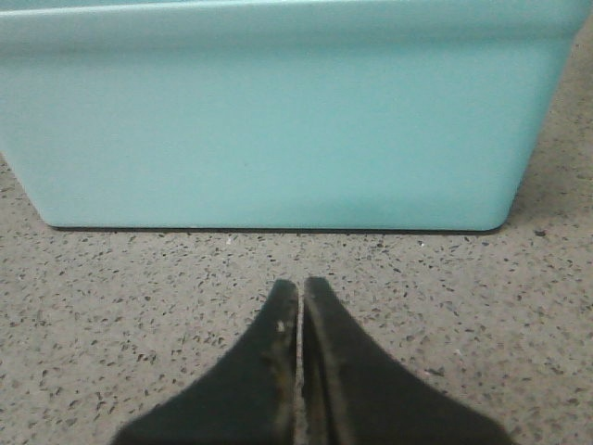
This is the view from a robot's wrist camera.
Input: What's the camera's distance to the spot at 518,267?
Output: 7.8 inches.
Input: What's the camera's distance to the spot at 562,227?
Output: 8.6 inches.
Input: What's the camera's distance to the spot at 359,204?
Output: 8.1 inches.
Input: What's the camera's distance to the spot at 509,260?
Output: 7.9 inches.
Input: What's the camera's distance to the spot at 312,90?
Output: 6.7 inches.
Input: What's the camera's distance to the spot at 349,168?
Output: 7.6 inches.
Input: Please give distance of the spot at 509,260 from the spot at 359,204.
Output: 2.7 inches.
